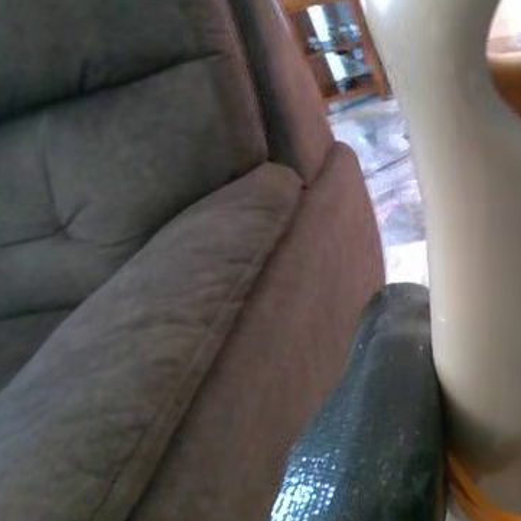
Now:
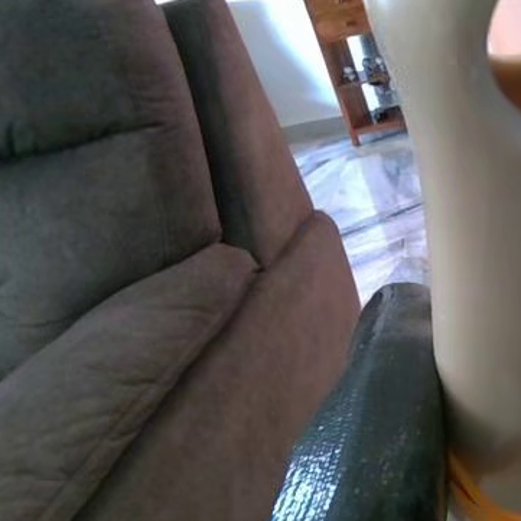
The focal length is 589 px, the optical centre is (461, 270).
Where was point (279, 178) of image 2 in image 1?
[309, 108]
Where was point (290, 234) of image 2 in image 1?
[322, 159]
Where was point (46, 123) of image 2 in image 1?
[116, 57]
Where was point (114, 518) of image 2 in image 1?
[246, 360]
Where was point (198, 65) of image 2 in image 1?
[243, 3]
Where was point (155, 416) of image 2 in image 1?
[256, 289]
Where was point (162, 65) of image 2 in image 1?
[216, 1]
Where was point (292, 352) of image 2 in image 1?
[341, 255]
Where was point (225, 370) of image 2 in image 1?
[296, 262]
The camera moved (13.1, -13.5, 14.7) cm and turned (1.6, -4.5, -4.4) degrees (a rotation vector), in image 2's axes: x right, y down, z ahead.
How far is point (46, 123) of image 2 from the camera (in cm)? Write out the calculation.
Match in image 1: (116, 57)
Lens distortion: small
Without the rotation = (116, 57) rotated by (-1.6, 4.5, 4.4) degrees = (194, 61)
Parallax in x = 194 − 46 = 148 px
Pixels from centre = 194 − 461 = -267 px
Depth = (focal length × move right − pixels from centre × move ahead) / parallax = (589 × 13.1 − (-267) × 14.7) / 148 = (7715.9 − (-3924.9)) / 148 = 11640.8 / 148 = 78.7 cm
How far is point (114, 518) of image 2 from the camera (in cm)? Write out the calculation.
Match in image 1: (246, 360)
Lens distortion: small
Without the rotation = (246, 360) rotated by (-1.6, 4.5, 4.4) degrees = (290, 360)
Parallax in x = 290 − 114 = 176 px
Pixels from centre = 290 − 461 = -171 px
Depth = (focal length × move right − pixels from centre × move ahead) / parallax = (589 × 13.1 − (-171) × 14.7) / 176 = (7715.9 − (-2513.7)) / 176 = 10229.6 / 176 = 58.1 cm
